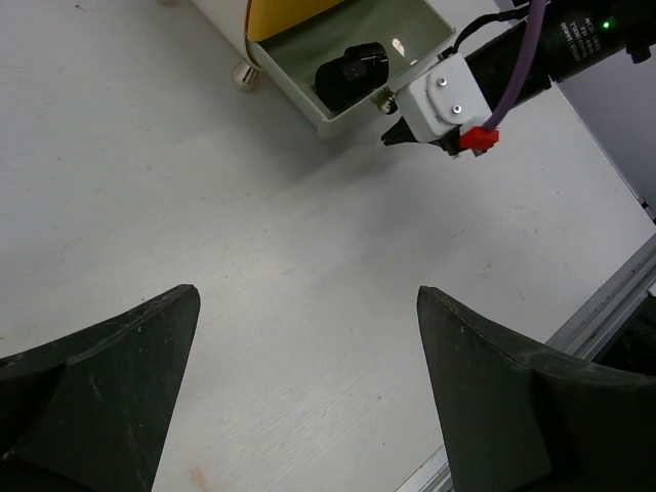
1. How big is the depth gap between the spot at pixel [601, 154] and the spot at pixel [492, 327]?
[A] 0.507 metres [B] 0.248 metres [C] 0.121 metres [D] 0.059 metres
A
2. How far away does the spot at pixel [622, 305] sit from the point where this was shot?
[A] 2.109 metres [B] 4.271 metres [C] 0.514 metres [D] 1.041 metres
C
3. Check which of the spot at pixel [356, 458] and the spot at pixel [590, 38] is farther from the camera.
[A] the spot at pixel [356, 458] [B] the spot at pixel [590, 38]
A
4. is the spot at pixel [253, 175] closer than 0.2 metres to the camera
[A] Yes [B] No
B
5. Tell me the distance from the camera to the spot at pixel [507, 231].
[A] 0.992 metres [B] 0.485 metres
B
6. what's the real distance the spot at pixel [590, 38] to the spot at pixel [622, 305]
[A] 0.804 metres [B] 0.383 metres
B
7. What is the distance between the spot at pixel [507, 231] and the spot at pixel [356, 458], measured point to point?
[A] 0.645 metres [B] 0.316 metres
B
